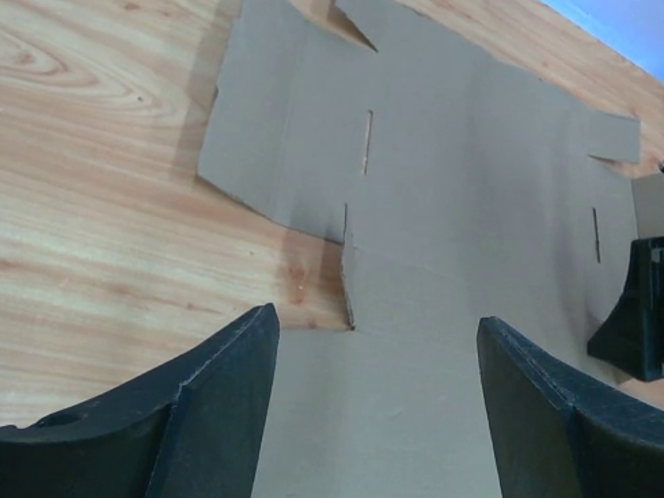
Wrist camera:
Query: What is the depth value of point (x=539, y=167)? No need to be exact. Say it as you would aloud.
Result: Forty-nine centimetres.
Query: Please compare point (x=589, y=462) and point (x=632, y=143) and say which is nearer to the camera.
Result: Point (x=589, y=462).
Query: Point (x=312, y=114) or point (x=556, y=164): which one is farther away from the camera?
Result: Point (x=556, y=164).
Query: Compare point (x=41, y=140) with point (x=642, y=101): which one is closer to the camera?
Result: Point (x=41, y=140).
Query: Determine the distance from point (x=539, y=167) to point (x=642, y=101). No need to be exact. Say it as you would aloud.
Result: Twenty-six centimetres.
